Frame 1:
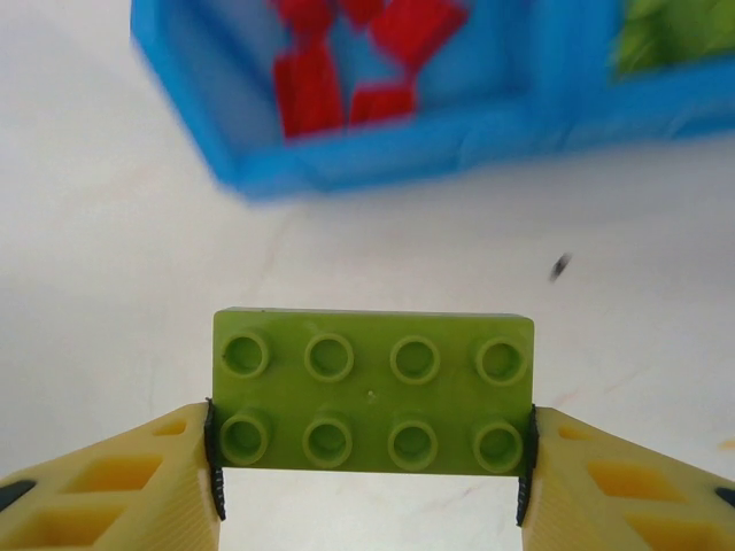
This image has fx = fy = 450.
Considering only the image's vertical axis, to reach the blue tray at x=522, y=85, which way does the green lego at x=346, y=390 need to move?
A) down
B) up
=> B
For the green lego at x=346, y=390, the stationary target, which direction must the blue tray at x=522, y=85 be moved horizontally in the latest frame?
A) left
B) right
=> A
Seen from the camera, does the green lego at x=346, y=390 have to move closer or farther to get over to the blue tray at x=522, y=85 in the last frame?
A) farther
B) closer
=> A
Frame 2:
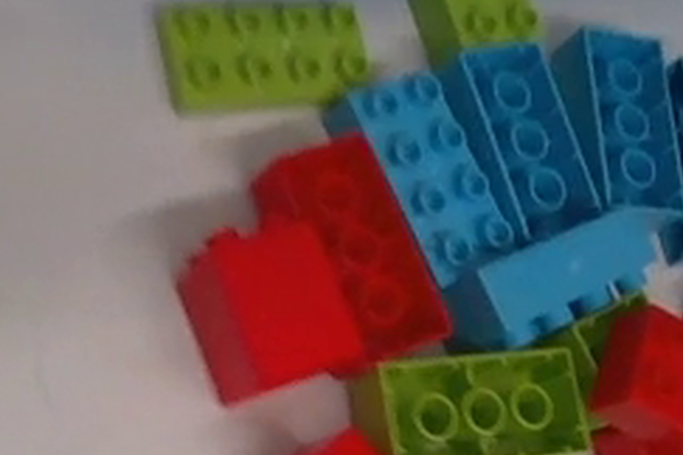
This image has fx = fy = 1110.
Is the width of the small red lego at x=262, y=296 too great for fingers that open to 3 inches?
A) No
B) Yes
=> A
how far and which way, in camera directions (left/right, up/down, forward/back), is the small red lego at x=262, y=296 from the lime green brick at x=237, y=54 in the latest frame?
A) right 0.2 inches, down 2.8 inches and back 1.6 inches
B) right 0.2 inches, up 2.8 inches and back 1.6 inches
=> A
